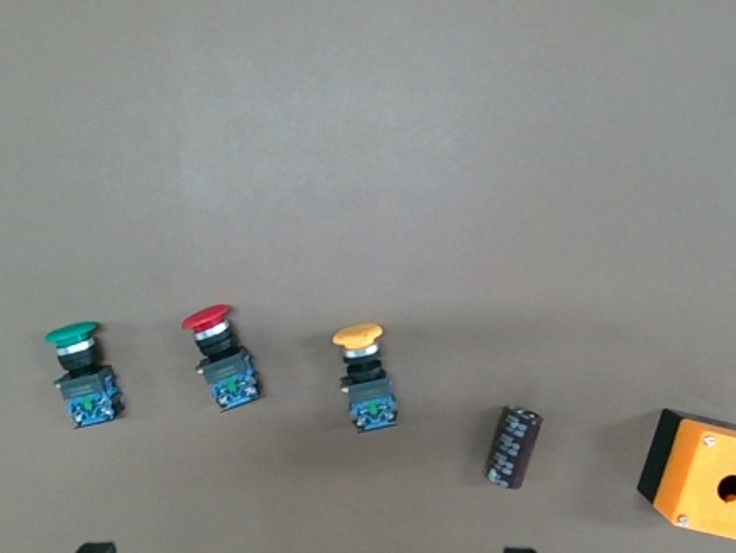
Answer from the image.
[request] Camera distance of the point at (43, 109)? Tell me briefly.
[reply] I'd say 50.6 cm.
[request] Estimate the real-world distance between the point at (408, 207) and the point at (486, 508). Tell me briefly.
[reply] About 26.1 cm.
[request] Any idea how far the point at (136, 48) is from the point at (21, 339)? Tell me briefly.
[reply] Estimated: 24.7 cm.
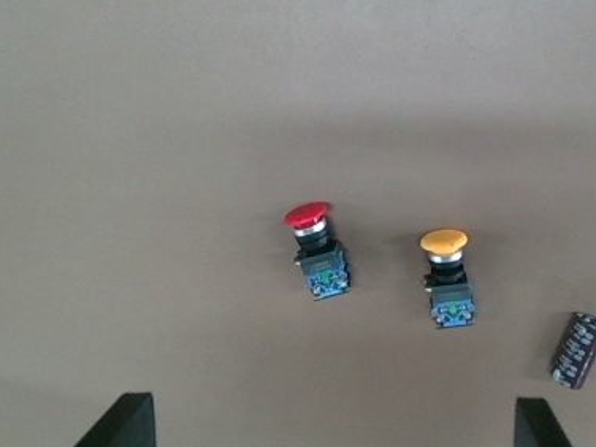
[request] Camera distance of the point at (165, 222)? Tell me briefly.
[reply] I'd say 56.8 cm.
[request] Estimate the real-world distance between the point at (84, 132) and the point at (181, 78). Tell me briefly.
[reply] About 10.1 cm.
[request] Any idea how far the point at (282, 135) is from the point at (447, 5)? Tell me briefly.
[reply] Estimated: 17.3 cm.
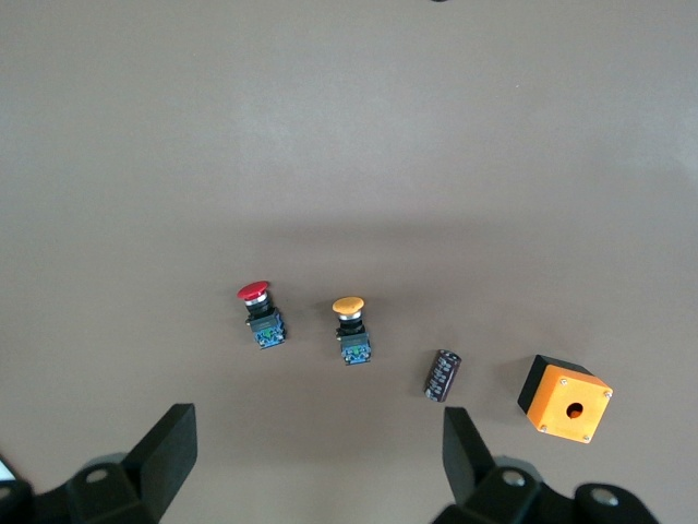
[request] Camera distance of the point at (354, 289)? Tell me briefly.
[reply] I'd say 53.8 cm.
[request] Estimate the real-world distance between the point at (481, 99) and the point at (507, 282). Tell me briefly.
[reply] About 22.6 cm.
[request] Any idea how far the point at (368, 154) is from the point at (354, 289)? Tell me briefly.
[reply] Estimated: 16.8 cm.
